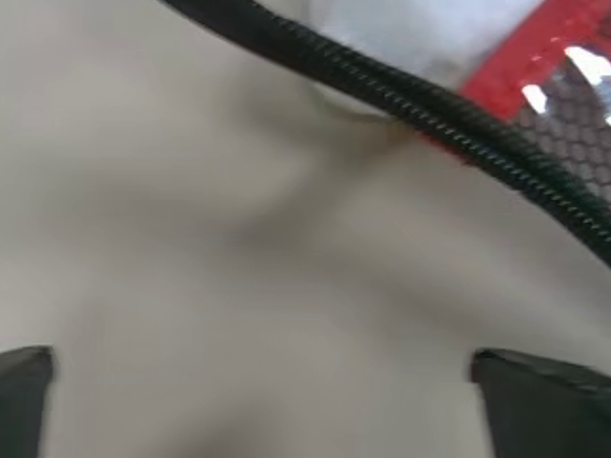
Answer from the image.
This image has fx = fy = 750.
As far as I can tell, the spot at pixel column 364, row 21 is 17.9 centimeters from the camera.
The range from the camera to the spot at pixel column 502, row 168 is 13.7 centimeters.
Along the camera's viewing axis, the spot at pixel column 395, row 16 is 17.6 centimeters out.
